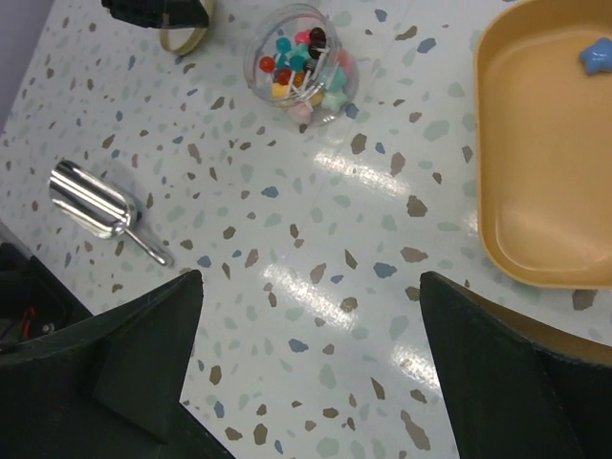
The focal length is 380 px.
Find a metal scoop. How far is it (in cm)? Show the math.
Location: (102, 209)
Edges: (100, 237), (125, 193)
Size in the image = √((125 − 100)² + (237 − 193)²) = 51 px
Actual size ≈ 5.7 cm
Distance = focal length × actual size / size in the image = 380 × 5.7 / 51 = 42.5 cm
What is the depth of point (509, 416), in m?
0.08
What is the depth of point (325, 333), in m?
0.32
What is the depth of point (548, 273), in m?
0.25
